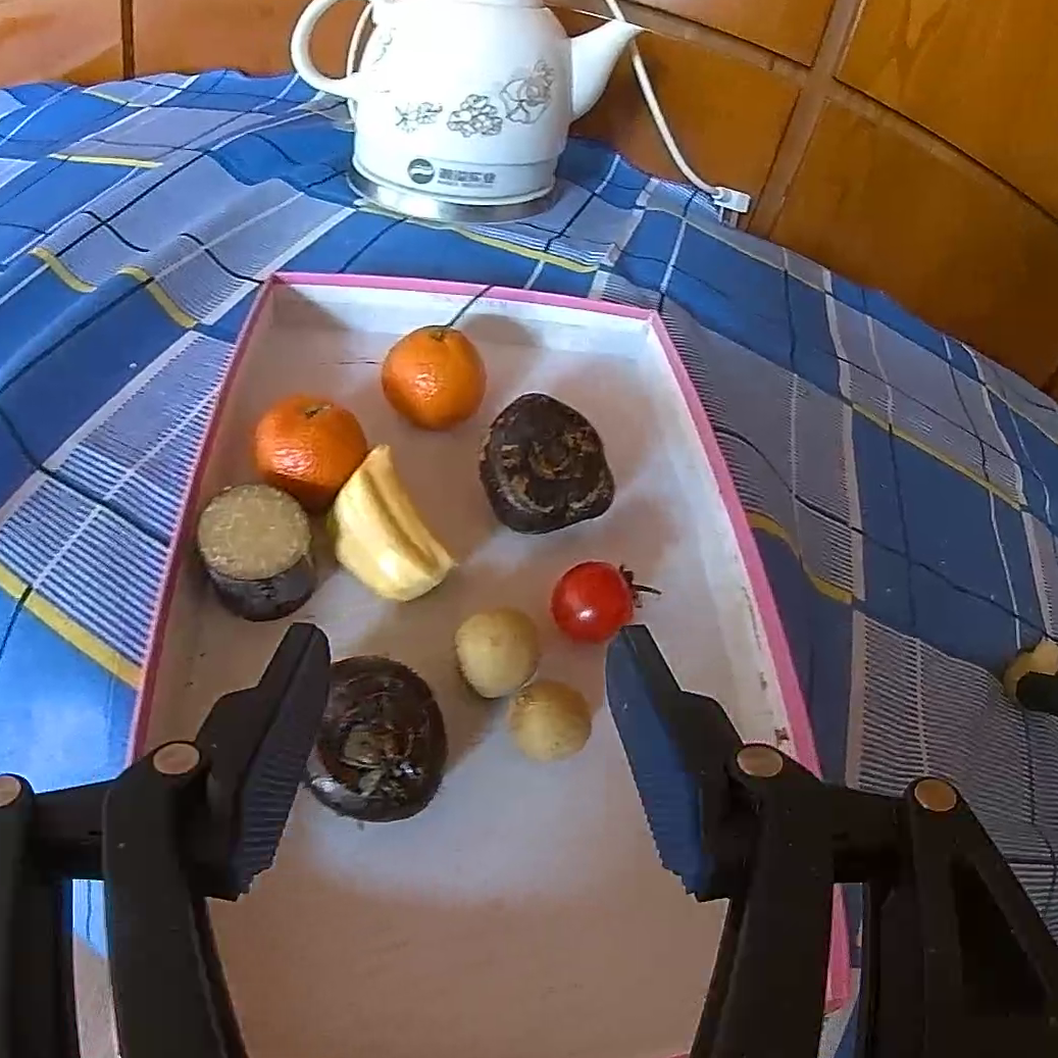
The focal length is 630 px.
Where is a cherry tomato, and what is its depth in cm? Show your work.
Location: (594, 600)
Opposite edges: (564, 634), (623, 568)
Span in the image = √((623 - 564)² + (634 - 568)²) = 89 px
Physical span ≈ 2.8 cm
Depth = focal length × physical span / span in the image = 630 × 2.8 / 89 = 19.8 cm
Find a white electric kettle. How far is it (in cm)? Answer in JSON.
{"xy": [469, 89], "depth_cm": 32.7}
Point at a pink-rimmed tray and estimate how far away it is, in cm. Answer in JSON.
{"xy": [509, 937], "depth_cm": 13.6}
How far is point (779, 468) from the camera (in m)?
0.282
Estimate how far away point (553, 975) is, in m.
0.129
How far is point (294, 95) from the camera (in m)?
0.546
